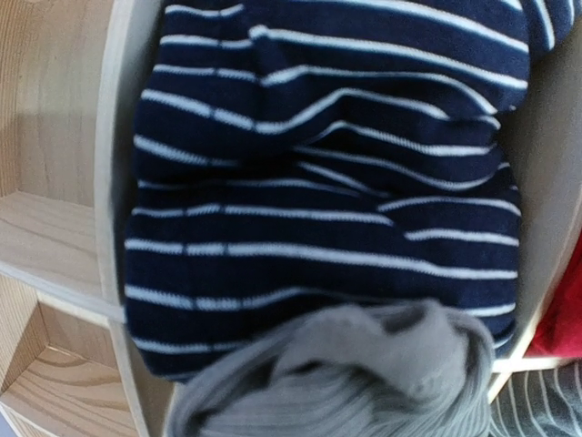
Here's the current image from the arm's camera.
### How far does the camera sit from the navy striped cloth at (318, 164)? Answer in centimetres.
It's 5.0 centimetres away.

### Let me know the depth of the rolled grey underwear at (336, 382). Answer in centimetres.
Somewhere near 3.6 centimetres.

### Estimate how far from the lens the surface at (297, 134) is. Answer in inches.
1.7 inches.

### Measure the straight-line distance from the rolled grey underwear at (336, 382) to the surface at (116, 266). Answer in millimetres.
About 43 millimetres, straight-line.

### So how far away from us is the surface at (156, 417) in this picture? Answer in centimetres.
Estimated at 7.2 centimetres.

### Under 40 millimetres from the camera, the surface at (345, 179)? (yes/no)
No

